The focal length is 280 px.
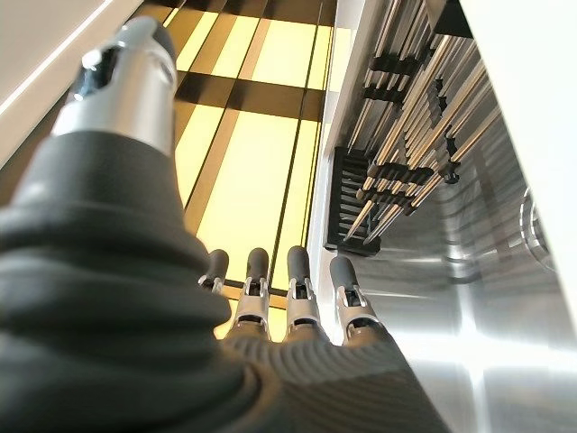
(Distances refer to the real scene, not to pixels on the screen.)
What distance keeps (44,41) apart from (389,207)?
0.912 meters

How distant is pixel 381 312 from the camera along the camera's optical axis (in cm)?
41.9

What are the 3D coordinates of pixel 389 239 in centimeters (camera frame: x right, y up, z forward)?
(20.4, -6.7, 48.1)

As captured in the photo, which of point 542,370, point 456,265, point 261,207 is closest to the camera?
point 542,370

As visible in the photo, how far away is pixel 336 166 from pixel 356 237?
0.506ft

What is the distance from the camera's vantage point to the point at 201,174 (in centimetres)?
71.7

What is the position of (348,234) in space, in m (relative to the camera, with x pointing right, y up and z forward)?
(0.122, -0.052, 0.434)

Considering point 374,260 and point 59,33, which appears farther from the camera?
point 59,33

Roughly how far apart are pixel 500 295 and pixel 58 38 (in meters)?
1.108

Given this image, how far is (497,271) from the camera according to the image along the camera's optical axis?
0.402 meters

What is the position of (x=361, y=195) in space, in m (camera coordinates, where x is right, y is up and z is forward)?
(0.109, 0.006, 0.335)

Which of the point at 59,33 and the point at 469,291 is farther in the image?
the point at 59,33

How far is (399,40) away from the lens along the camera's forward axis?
36.9 centimetres

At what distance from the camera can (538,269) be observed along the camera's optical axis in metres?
0.355

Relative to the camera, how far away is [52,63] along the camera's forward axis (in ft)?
2.451

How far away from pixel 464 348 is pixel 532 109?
45.6 cm

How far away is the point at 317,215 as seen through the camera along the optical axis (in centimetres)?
56.8

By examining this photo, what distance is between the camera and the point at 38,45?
0.711 metres

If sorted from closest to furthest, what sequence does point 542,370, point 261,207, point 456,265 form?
point 542,370 < point 456,265 < point 261,207

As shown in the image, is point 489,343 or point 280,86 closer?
point 489,343

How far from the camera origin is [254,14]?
1152mm

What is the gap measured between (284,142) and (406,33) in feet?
1.515

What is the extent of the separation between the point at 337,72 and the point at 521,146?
73.7cm
